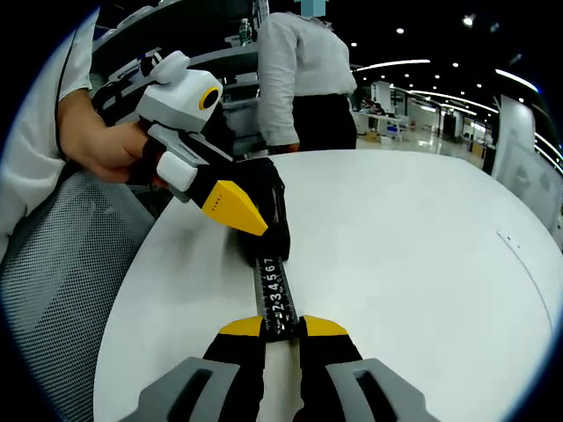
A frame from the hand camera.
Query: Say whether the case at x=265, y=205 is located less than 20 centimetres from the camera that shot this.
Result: Yes.
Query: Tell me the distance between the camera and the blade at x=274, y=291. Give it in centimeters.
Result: Approximately 13.6 centimetres.
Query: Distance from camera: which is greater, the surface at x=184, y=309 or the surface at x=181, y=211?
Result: The surface at x=181, y=211.
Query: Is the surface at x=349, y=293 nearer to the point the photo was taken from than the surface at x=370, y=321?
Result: No.
